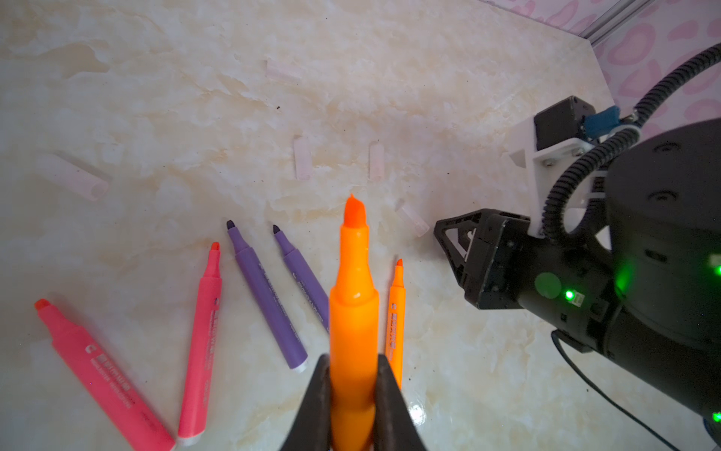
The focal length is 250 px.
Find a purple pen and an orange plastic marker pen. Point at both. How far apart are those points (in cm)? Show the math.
Purple pen: pixel (266, 298), depth ≈ 19.5 cm
Orange plastic marker pen: pixel (351, 370), depth ≈ 6.8 cm
Gap across the image ≈ 6.7 cm
Depth gap = 19.5 - 6.8 = 12.7 cm
Distance = √(gap across the image² + depth gap²) = √(6.7² + 12.7²) = 14.4 cm
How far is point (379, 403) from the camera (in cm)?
6.6
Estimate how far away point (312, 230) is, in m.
0.234
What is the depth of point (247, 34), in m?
0.262
